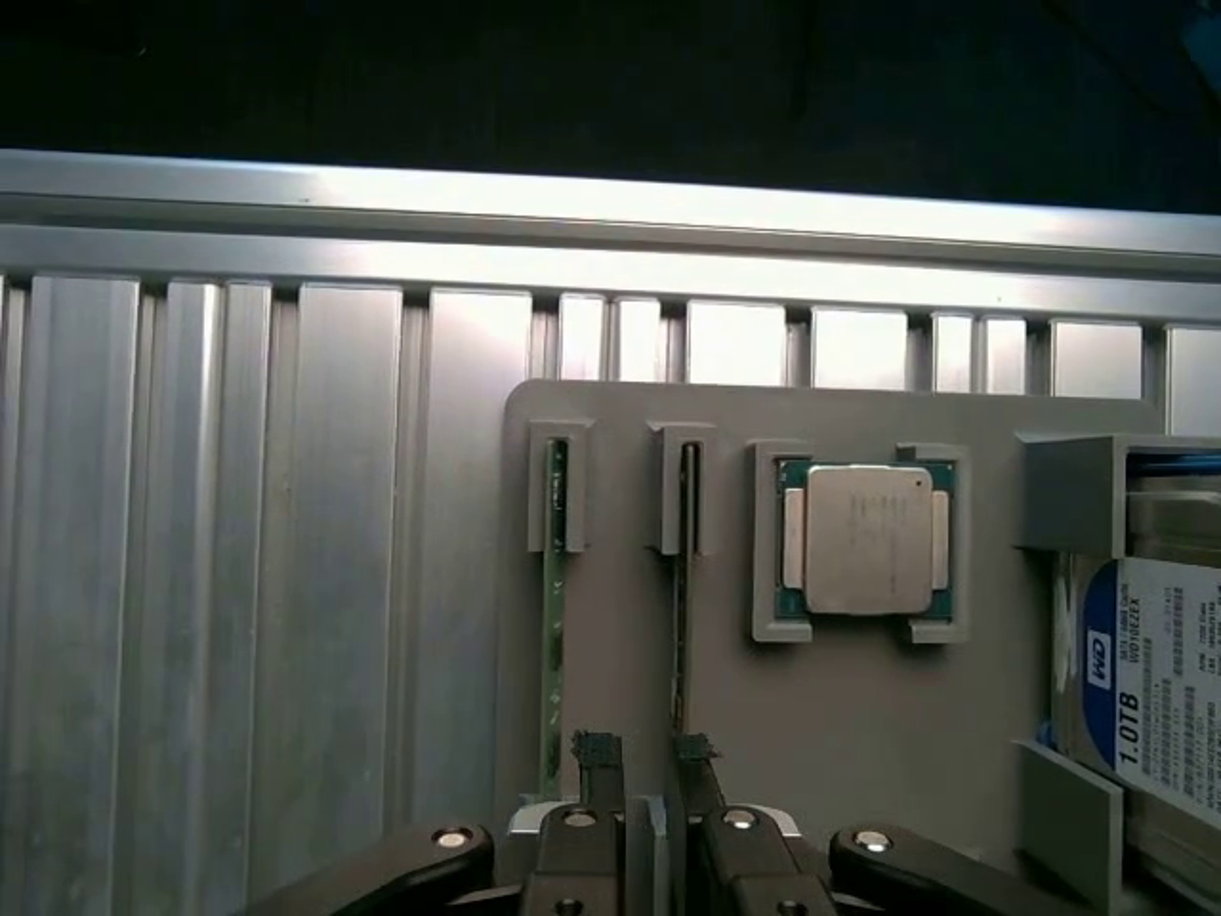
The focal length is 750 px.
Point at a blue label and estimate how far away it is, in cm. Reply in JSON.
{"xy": [1099, 611], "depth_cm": 20.4}
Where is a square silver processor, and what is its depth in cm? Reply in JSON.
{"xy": [867, 514], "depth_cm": 21.4}
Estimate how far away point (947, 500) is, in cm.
21.8
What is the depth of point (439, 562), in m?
0.228
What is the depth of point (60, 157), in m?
0.224
